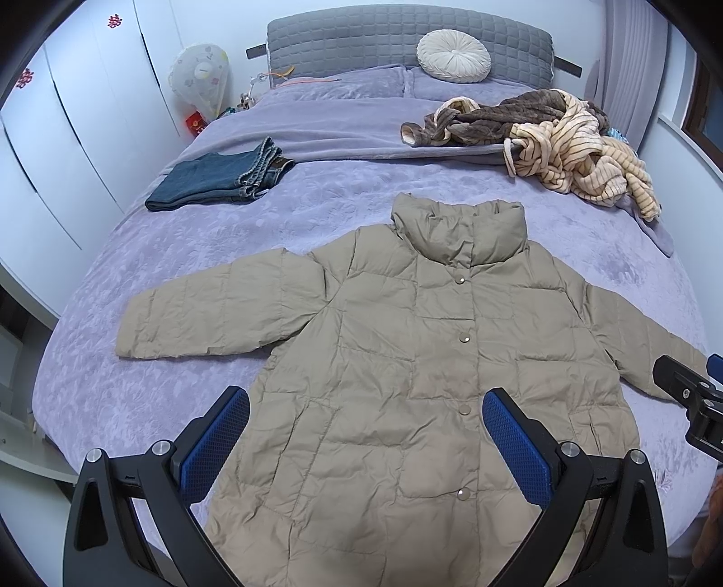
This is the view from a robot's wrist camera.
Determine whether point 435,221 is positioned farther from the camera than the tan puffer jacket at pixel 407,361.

yes

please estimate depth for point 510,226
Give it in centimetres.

about 40.1 cm

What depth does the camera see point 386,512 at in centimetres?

about 23.6 cm

